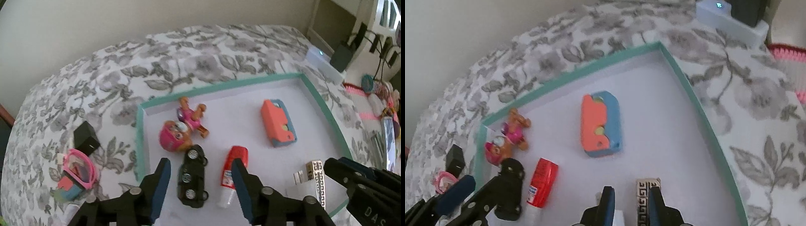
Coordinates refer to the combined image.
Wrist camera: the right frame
will need to grip the orange-and-blue case at 601,124, how wide is it
A. 4.2 cm B. 6.4 cm
A

What is the direct line distance between the red-and-white tube at 540,187 and the black toy car at 513,189?
A. 4.8 cm B. 3.1 cm
A

What's the distance to the red-and-white tube at 540,187 from the camera position?
A. 18.0 cm B. 34.2 cm
A

